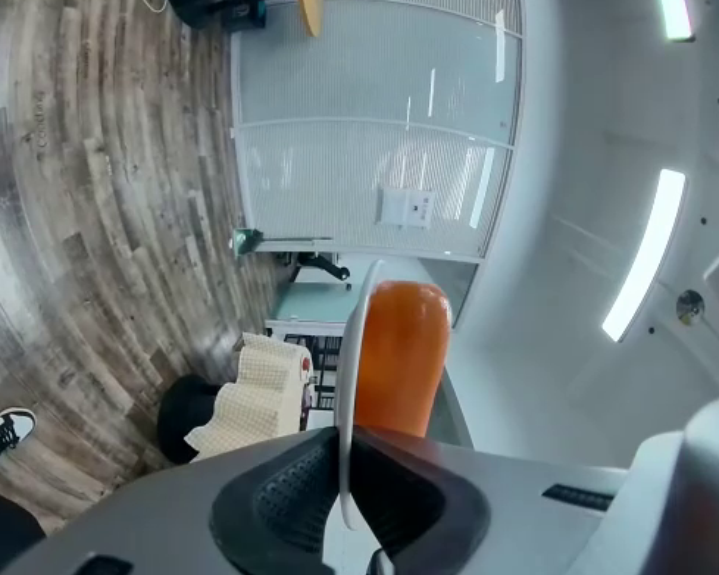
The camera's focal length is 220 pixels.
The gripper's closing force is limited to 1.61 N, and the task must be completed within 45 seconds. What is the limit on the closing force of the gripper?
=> 1.61 N
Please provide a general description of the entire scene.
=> The photo shows an indoor room, viewed sideways through a wide-angle lens, with a wood-look floor, pale walls and a glazed partition. In the foreground, a dark gripper holds a thin white item, beside which a smooth orange object is visible. A table with a checked cloth stands in the background.
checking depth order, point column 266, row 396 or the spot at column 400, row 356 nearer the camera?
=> the spot at column 400, row 356
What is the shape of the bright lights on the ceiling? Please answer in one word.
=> Rectangular
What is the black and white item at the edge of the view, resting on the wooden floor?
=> It is a shoe.
